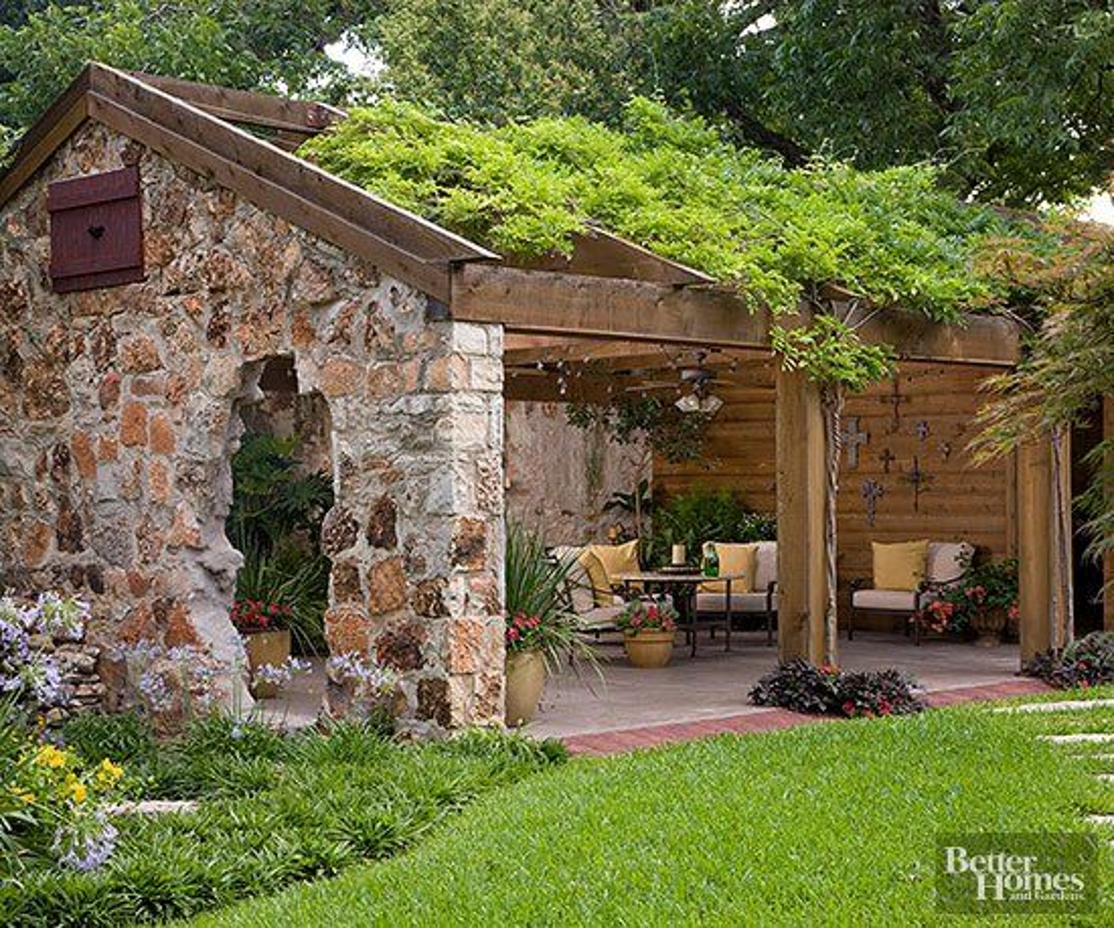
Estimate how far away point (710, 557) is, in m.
14.035
